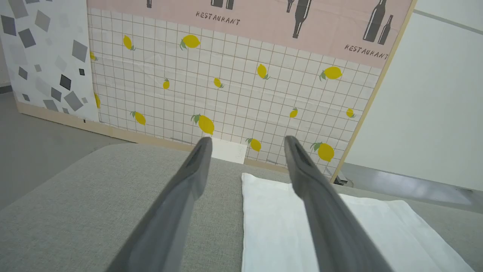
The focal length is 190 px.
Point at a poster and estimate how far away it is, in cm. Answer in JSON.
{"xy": [249, 72], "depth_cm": 80.2}
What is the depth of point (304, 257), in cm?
22.7
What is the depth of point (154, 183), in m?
0.309
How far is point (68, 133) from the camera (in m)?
1.015
